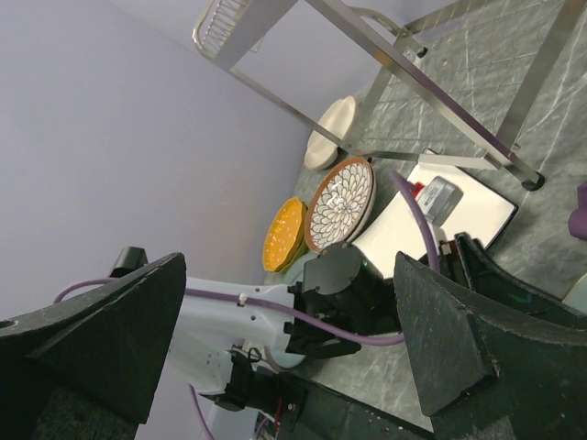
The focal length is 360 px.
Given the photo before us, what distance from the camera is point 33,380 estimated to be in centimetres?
6.7

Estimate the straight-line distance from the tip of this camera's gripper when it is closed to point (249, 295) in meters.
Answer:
0.262

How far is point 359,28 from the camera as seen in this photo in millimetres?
304

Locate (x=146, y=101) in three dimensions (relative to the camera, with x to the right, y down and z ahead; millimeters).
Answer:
(-404, -306, 937)

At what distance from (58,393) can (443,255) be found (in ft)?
1.009

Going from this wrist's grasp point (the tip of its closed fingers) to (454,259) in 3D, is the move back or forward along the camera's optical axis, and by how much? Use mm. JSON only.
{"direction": "forward", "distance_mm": 173}

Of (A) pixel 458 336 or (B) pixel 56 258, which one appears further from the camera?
(B) pixel 56 258

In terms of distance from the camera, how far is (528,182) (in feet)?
1.376

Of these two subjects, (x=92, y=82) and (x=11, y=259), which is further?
(x=92, y=82)

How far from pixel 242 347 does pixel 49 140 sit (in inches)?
26.40

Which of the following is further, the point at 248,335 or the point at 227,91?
the point at 227,91

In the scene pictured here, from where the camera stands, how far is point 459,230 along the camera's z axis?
0.472m

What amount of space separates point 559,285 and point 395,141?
0.427 meters

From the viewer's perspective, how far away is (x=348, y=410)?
1.703 feet

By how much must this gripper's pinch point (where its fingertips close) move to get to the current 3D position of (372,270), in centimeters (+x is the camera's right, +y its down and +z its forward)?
(7.1, 3.0, 18.1)

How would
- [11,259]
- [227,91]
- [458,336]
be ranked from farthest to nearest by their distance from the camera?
1. [227,91]
2. [11,259]
3. [458,336]

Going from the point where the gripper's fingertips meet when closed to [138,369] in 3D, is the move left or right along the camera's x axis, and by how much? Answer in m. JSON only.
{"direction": "left", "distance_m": 0.044}

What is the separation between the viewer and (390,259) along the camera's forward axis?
555 mm

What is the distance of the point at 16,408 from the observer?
2.56 inches

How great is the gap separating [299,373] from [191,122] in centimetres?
70.6

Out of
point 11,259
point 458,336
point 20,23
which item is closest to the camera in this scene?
point 458,336

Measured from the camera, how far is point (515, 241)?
41.3 centimetres

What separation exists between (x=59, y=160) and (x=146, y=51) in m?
0.373

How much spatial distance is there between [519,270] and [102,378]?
423 millimetres

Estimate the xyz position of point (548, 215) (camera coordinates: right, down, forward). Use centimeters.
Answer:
(27.4, -0.3, 39.3)

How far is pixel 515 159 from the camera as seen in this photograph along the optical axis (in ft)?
1.291

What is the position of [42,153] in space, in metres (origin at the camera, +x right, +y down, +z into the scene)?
(-0.580, -0.145, 0.801)
